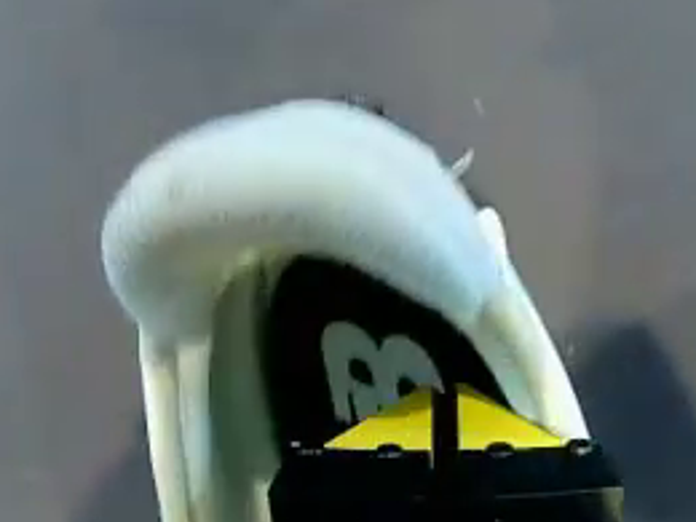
| the point at (89, 228) observed depth | 0.184 meters |
| depth at the point at (477, 186) | 0.175 meters |
| distance from camera to the point at (566, 266) | 0.171 meters |
| the point at (619, 25) z distance from camera | 0.174 meters |
| the point at (105, 151) camera depth | 0.186 meters |
